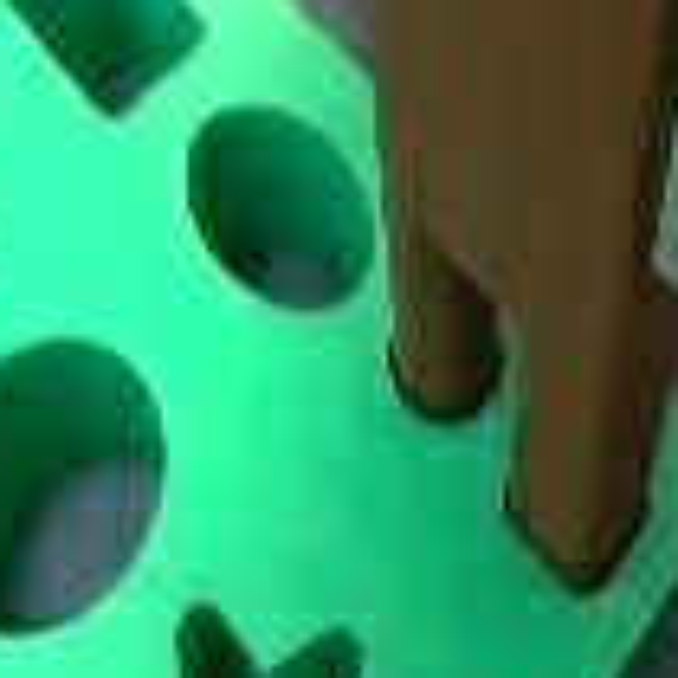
distance camera pixel (358, 629)
Report lengths in cm. 21.1 centimetres from the camera.
Let me know the depth of pixel (442, 655). Report lengths in cm. The camera is 20.7 centimetres from pixel (442, 655).
please estimate depth for pixel (539, 565)
Report lengths in cm. Looks like 21.2 centimetres.
How far are pixel (500, 80) and pixel (358, 629) from each other? Report lengths in cm. Approximately 10.5 centimetres.
How far away does pixel (500, 80) sit from the point where this was shot? Report lengths in cm. 13.6 centimetres.
Estimate the real-world distance between pixel (306, 29) and pixel (422, 222). Report lengths in cm. roughly 11.1 centimetres
